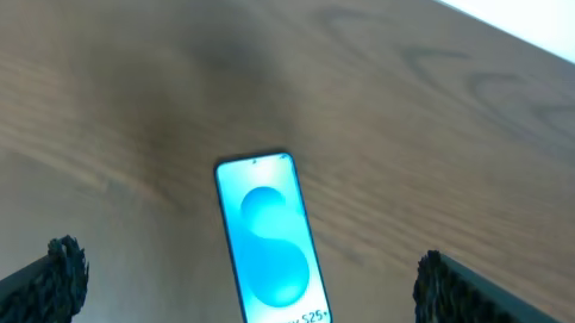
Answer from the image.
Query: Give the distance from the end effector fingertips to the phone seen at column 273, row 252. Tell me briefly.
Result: 24.3 cm from the fingertips.
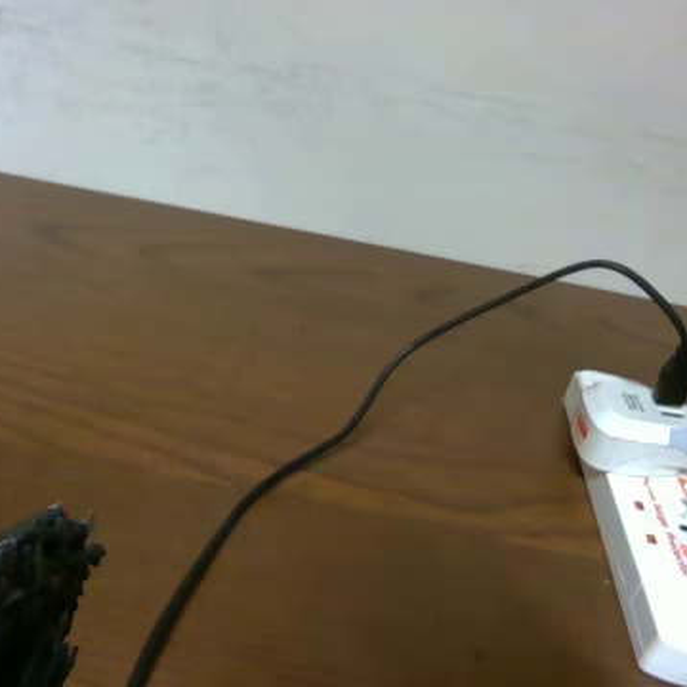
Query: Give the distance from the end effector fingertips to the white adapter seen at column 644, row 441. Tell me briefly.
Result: 27.3 cm from the fingertips.
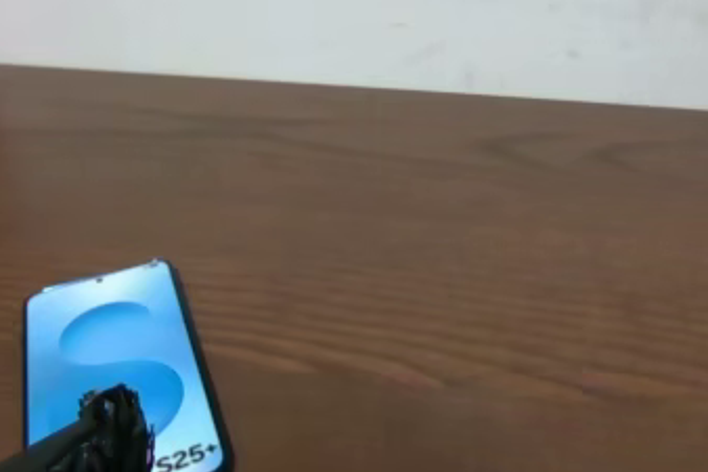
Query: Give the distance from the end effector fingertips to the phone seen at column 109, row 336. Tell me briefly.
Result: 29.5 cm from the fingertips.
